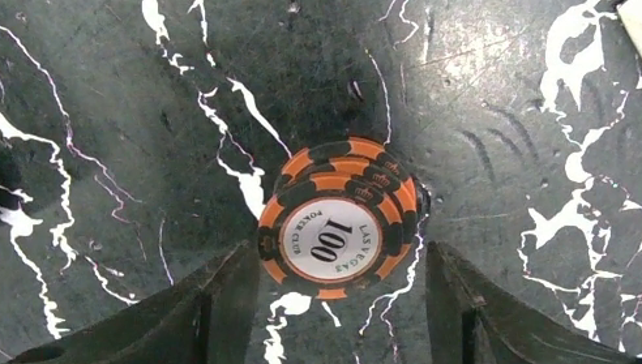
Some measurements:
The z-distance from the camera to the spot at (367, 172) is 14.2 centimeters.
Relative to the camera, the spot at (248, 298) sits at a depth of 14.0 centimeters.
Comparing the spot at (264, 248) with the spot at (176, 266), the nearer to the camera is the spot at (264, 248).
